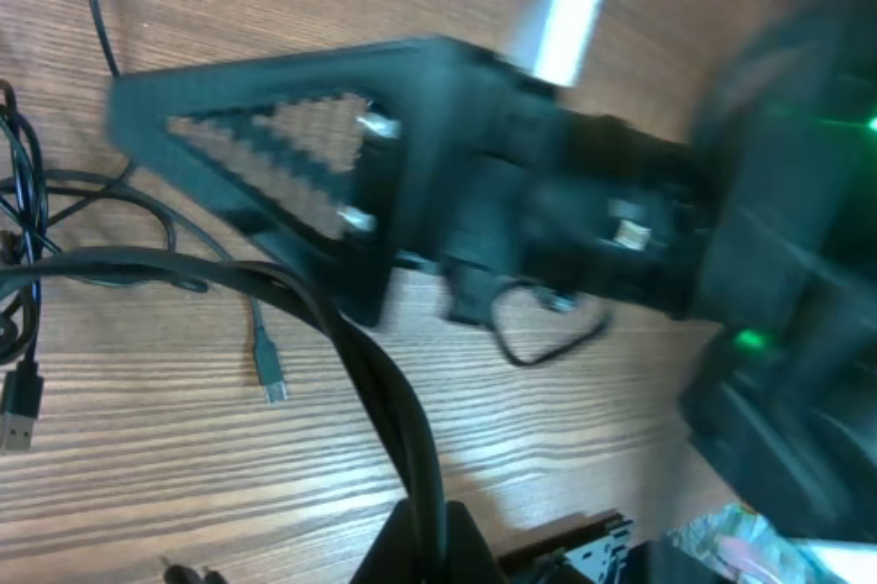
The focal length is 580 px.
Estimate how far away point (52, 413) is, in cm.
30.4
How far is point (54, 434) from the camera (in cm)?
30.8
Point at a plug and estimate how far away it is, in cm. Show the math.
Position in the image: (20, 399)
Endpoints: (12, 451), (27, 361)
Apparent size = sqrt((27 - 12)^2 + (451 - 361)^2) = 91 px
Actual size ≈ 4.3 cm
Distance = focal length * actual size / apparent size = 580 * 4.3 / 91 = 27.4 cm
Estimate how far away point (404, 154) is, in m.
0.13
